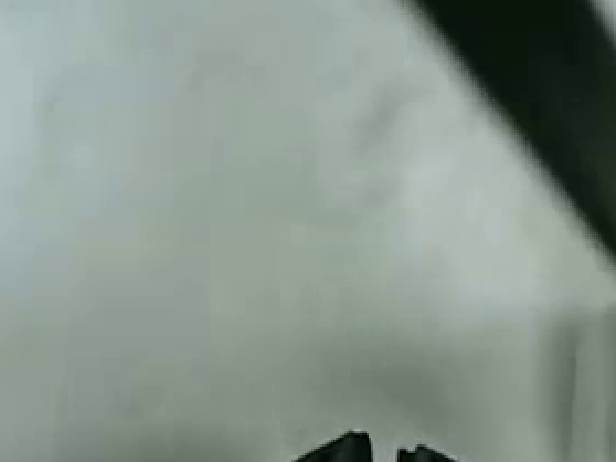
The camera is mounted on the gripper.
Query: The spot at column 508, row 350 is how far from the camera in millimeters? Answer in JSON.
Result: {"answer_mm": 148}
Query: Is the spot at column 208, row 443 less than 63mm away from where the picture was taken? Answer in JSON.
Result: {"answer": false}
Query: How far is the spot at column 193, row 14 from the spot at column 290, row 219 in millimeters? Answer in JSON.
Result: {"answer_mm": 37}
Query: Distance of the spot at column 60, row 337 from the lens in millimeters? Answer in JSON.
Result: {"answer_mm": 151}
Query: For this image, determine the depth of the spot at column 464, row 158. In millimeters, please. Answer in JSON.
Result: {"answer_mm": 159}
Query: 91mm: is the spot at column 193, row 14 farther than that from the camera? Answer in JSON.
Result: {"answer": true}
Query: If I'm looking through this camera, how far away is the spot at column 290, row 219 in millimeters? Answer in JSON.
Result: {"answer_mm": 156}
